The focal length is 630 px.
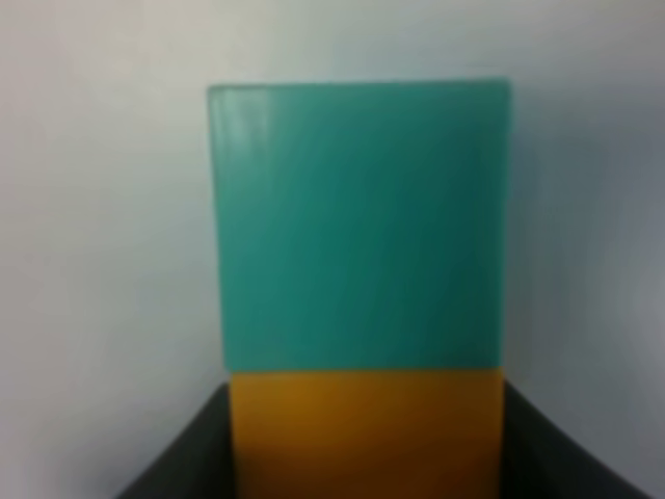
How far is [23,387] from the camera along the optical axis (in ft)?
0.425

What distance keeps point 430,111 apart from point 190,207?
0.186 feet

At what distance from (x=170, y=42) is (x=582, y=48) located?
0.248ft

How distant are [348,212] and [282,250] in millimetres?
11

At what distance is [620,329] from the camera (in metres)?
0.130

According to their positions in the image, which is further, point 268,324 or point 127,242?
point 127,242

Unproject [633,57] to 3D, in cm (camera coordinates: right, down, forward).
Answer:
(5.5, -3.6, 11.9)

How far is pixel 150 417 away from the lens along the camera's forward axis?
0.103 metres

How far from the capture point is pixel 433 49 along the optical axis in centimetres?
11.8

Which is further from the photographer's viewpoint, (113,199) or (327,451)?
(113,199)

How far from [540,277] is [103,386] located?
0.091 meters

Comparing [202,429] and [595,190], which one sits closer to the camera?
[202,429]

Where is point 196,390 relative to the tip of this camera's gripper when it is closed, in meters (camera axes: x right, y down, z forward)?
(-0.031, -0.001, 0.011)

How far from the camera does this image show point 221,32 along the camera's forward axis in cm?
11.7

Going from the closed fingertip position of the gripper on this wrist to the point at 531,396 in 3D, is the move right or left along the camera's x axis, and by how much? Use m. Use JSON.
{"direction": "right", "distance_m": 0.039}

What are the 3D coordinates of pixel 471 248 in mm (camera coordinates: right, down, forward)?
(20, 0, 91)

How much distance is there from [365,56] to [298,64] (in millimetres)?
12

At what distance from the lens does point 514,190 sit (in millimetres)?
123

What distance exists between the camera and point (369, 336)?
93mm

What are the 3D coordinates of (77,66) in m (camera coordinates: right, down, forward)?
(-0.047, -0.034, 0.117)

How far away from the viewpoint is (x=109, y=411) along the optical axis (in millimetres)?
131

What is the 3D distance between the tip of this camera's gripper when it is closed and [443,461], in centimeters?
2.6

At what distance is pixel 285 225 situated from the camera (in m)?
0.089

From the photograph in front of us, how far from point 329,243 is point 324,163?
11mm
